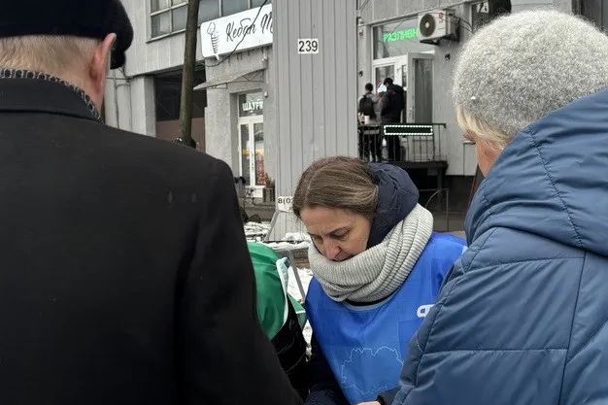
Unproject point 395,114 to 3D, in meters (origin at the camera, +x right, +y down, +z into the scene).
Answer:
(1.81, -1.75, 14.95)

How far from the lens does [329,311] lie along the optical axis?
2351 mm

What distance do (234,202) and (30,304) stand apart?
1.10 ft

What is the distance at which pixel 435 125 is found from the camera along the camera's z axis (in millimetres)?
15186

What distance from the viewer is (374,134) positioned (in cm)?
1448

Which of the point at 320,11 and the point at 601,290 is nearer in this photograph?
the point at 601,290

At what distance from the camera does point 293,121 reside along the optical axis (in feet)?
25.6

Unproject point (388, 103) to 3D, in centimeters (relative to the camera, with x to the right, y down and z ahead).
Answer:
(163, -193, 1472)

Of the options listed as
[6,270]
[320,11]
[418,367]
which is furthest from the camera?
[320,11]

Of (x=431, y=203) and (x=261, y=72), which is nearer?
(x=431, y=203)

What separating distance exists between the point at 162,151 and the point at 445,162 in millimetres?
14267

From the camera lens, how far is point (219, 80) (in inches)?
684

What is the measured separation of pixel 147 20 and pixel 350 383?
20556mm

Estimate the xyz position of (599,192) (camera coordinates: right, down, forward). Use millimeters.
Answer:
(462, -15, 1185)

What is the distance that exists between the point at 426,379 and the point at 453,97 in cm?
58

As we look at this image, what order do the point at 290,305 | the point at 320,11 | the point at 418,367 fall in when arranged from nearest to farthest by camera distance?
the point at 418,367, the point at 290,305, the point at 320,11

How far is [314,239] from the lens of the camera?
8.04 feet

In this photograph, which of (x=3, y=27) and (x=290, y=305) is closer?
(x=3, y=27)

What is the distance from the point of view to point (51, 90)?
116cm

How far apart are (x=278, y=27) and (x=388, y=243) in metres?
5.81

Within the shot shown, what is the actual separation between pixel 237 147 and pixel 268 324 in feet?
60.8

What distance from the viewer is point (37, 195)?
106 centimetres

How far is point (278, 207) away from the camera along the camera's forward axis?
8.09 m
